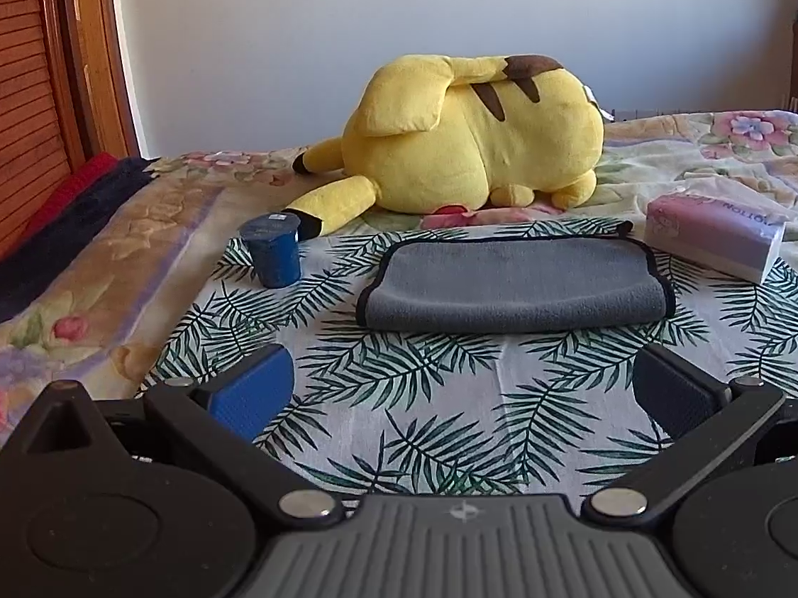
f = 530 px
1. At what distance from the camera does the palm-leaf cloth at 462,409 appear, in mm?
Around 389mm.
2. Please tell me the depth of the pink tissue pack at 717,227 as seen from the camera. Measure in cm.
Around 53.8cm.
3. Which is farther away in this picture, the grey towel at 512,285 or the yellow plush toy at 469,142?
The yellow plush toy.
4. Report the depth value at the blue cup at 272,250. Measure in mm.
Around 539mm.
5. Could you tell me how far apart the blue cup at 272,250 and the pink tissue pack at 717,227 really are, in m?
Around 0.485m.
